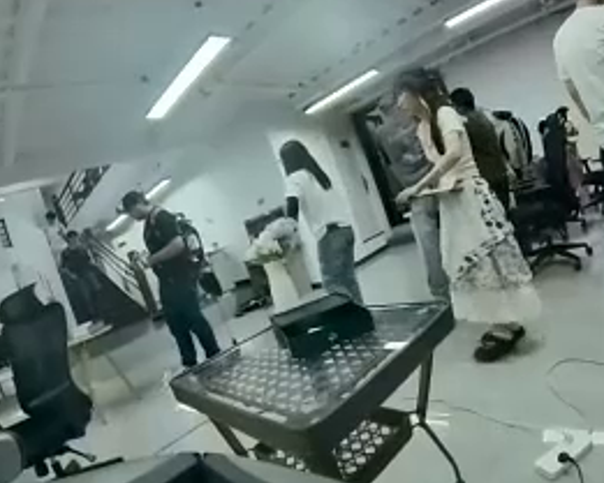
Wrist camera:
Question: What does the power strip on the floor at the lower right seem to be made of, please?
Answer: It seems to be made of white plastic.

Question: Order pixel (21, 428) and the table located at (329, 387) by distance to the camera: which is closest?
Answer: the table located at (329, 387)

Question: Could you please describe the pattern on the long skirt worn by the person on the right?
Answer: The light skirt has a scattered pattern of dark, flower-like spots.

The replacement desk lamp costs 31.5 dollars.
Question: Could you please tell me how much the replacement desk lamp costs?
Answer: 31.5 dollars

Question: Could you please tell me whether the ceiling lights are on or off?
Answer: They are on.

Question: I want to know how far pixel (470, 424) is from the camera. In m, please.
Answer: 1.34 meters

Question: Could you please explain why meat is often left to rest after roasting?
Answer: Resting helps the meat keep more of its juices when it is cut.

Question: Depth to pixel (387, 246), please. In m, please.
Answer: 6.39 meters

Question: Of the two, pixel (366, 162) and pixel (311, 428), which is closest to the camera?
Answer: pixel (311, 428)

